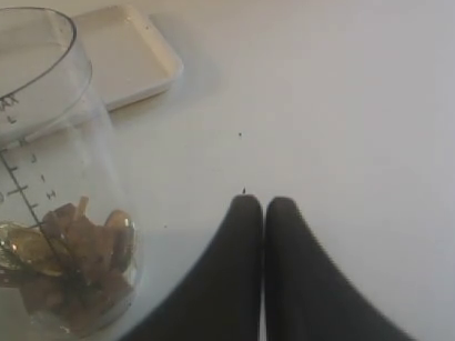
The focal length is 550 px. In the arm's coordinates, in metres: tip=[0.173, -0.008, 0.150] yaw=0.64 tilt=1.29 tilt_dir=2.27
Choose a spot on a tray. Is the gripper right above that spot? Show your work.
Tray: pixel (131, 52)
Where the gripper would land: below the image
Gap right in the image ≈ -0.147 m
Gap up in the image ≈ 0.376 m
Image right, in the arm's axes = (cos(yaw), sin(yaw)) = (cos(0.64), sin(0.64)) = (0.802, 0.597)
Image up, in the arm's axes = (-sin(yaw), cos(yaw)) = (-0.597, 0.802)
Move = gap right × image right + gap up × image up = -0.147 × (0.802, 0.597) + 0.376 × (-0.597, 0.802) = (-0.342, 0.214) m
Target = tip + move = (0.173, -0.008) + (-0.342, 0.214) = (-0.169, 0.206) m
Length of the move = √((-0.342)² + 0.214²) = 0.403 m
Lined up (within 0.02 m)? 0.403 ≥ 0.02, so no
